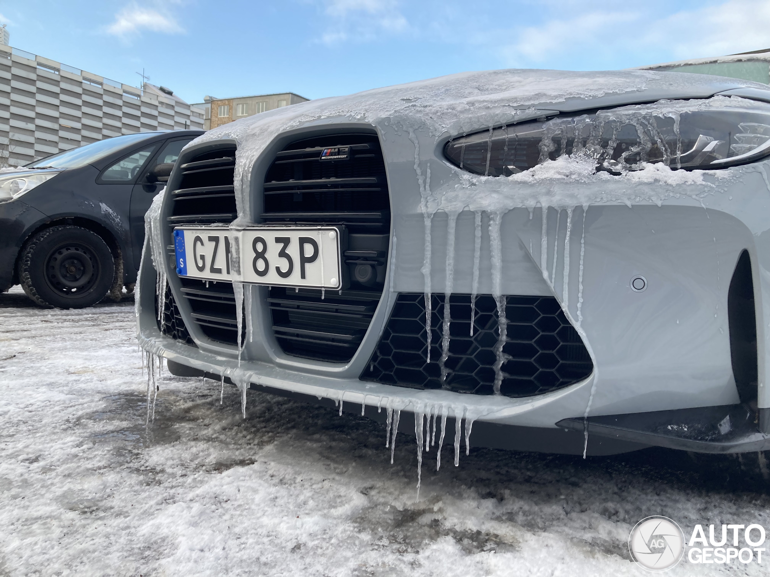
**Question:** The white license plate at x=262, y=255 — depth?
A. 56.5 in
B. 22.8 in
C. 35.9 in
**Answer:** A

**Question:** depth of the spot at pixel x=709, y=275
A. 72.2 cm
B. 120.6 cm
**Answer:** B

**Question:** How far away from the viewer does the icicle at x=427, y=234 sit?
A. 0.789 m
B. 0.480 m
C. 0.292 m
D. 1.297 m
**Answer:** D

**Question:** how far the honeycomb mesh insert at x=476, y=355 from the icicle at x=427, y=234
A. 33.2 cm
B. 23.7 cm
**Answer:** B

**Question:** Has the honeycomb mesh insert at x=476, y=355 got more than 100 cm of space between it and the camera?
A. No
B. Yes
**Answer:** B

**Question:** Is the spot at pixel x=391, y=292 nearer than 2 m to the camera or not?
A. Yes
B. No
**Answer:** A

